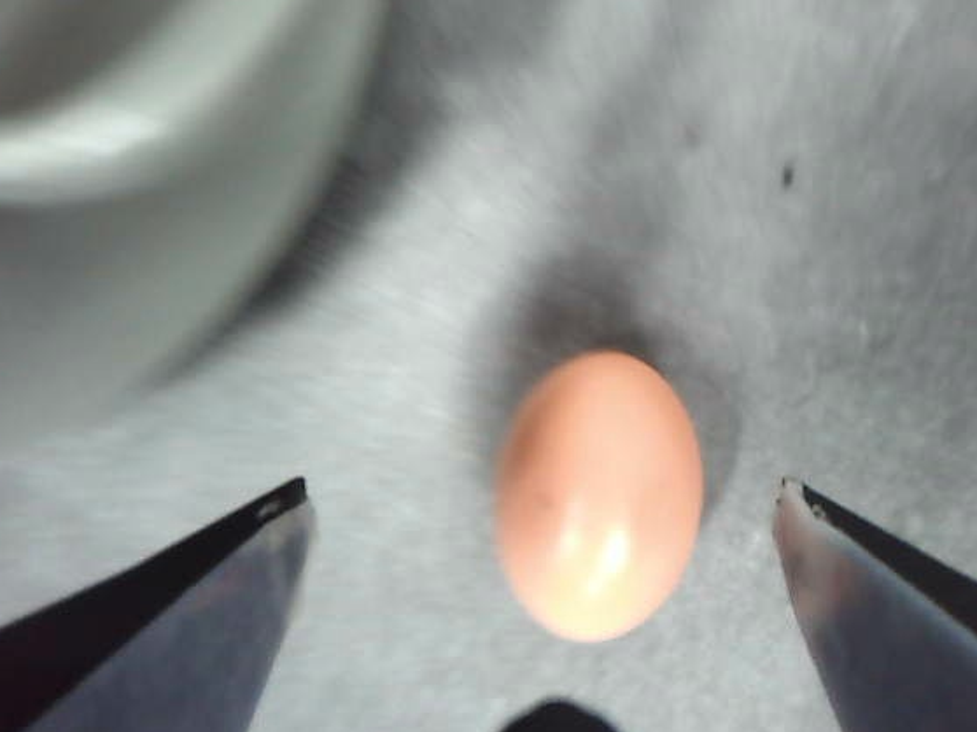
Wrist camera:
Query: From this vantage point, how far off is the egg?
1. 155 millimeters
2. 101 millimeters
Result: 1
Query: I'm curious how wide the egg is.
1. 61 millimeters
2. 43 millimeters
Result: 2
